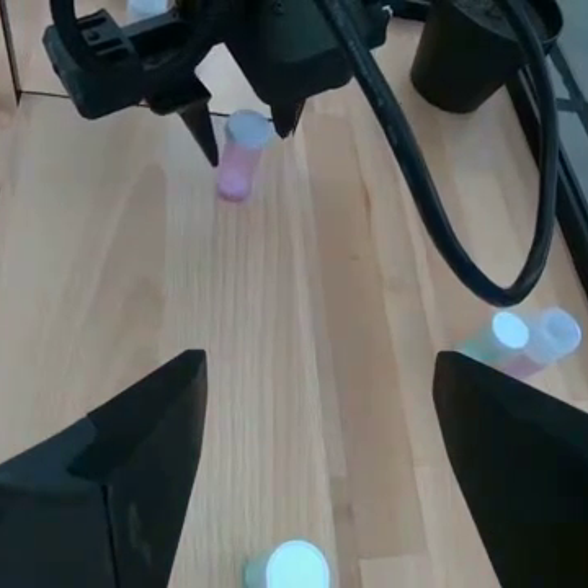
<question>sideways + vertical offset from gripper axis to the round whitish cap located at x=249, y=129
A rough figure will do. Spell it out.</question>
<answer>left by two centimetres / up by four centimetres</answer>
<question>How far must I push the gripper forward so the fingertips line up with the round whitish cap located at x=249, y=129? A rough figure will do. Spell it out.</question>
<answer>twenty-four centimetres</answer>
